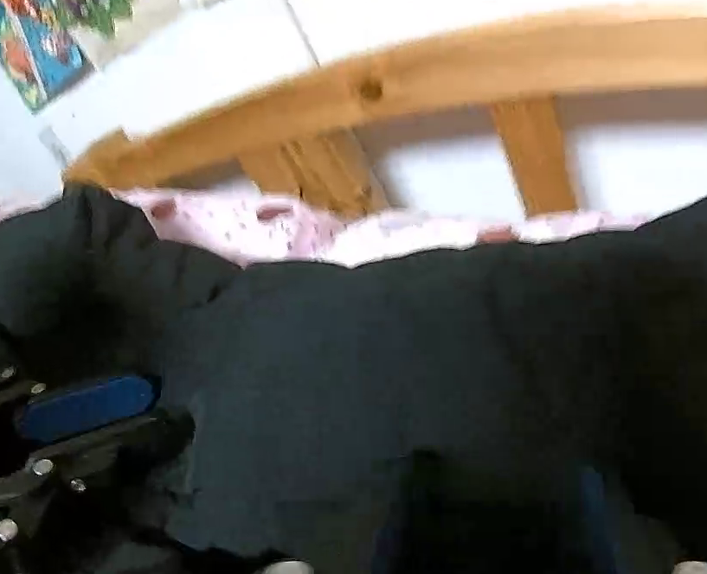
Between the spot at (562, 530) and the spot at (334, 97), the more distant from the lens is the spot at (334, 97).
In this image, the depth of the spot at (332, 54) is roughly 438 mm.
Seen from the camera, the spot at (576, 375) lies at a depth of 108 mm.
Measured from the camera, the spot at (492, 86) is 331 mm away.
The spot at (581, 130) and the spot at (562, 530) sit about 337 mm from each other.
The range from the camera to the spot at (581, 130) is 358 mm.
